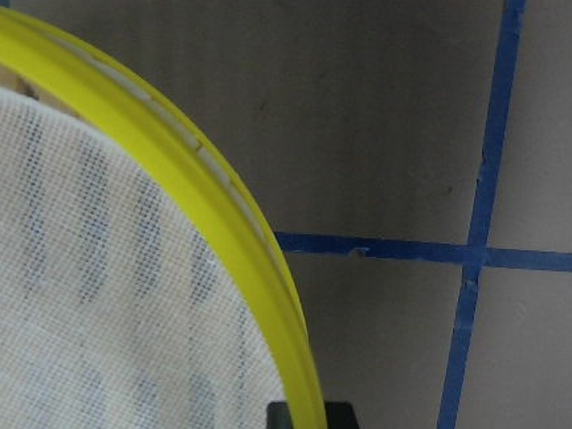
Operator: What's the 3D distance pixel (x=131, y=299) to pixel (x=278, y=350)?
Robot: 6.1 centimeters
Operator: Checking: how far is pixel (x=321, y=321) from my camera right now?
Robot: 31.7 centimeters
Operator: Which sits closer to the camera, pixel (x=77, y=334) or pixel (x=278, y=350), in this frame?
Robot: Pixel (x=278, y=350)
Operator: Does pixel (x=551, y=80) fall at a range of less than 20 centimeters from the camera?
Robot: No
